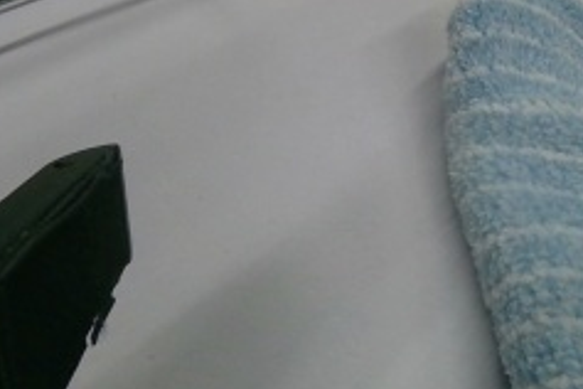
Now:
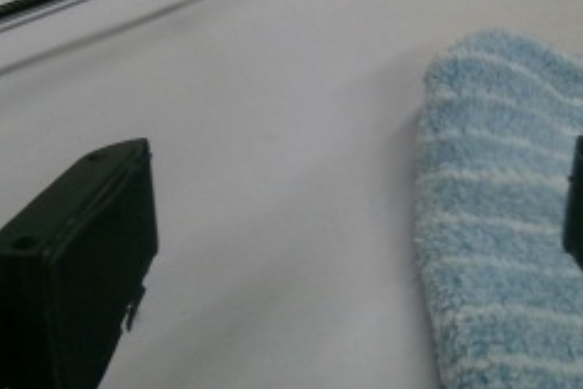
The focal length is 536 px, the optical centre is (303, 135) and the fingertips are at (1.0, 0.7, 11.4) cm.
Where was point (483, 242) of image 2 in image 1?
[518, 170]
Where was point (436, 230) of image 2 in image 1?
[470, 162]
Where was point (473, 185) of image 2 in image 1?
[504, 117]
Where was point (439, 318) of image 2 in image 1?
[481, 246]
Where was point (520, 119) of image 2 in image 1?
[544, 57]
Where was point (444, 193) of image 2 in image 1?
[475, 127]
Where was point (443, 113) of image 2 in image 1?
[470, 52]
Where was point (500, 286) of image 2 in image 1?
[539, 209]
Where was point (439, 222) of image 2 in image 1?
[472, 155]
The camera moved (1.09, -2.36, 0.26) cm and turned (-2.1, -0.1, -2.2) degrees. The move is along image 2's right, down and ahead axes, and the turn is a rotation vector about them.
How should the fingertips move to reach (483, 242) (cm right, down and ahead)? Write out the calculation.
Same point in image 1: (518, 170)
Lens distortion: small
With the camera's turn undone = (518, 170) rotated by (2.1, 0.1, 2.2) degrees = (518, 159)
Disparity in y = 159 - 242 = -83 px
Pixels from centre = 159 - 135 = 24 px
Depth = (focal length × move down - pixels from centre × move ahead) / disparity = (536 × (-2.36) - 24 × 0.26) / (-83) = (-1264.96 - 6.24) / (-83) = -1271.2 / (-83) = 15.3 cm
Right of the camera = (x - centre x) × depth / focal length = (483 - 303) × 15.3 / 536 = 5.1 cm
Down from the camera = (y - centre y) × depth / focal length = (242 - 135) × 15.3 / 536 = 3.1 cm
Offset = (right, down, depth) - fingertips = (5.1, 3.1, 15.3) - (1.0, 0.7, 11.4) = (4.1, 2.4, 3.9) cm
Between the fingers? no
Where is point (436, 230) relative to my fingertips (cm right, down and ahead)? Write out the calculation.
Same point in image 1: (470, 162)
Lens distortion: small
With the camera's turn undone = (470, 162) rotated by (2.1, 0.1, 2.2) degrees = (470, 149)
Disparity in y = 149 - 230 = -81 px
Pixels from centre = 149 - 135 = 14 px
Depth = (focal length × move down - pixels from centre × move ahead) / disparity = (536 × (-2.36) - 14 × 0.26) / (-81) = (-1264.96 - 3.64) / (-81) = -1268.6 / (-81) = 15.7 cm
Right of the camera = (x - centre x) × depth / focal length = (436 - 303) × 15.7 / 536 = 3.9 cm
Down from the camera = (y - centre y) × depth / focal length = (230 - 135) × 15.7 / 536 = 2.8 cm
Offset = (right, down, depth) - fingertips = (3.9, 2.8, 15.7) - (1.0, 0.7, 11.4) = (2.9, 2.1, 4.3) cm
Between the fingers? no
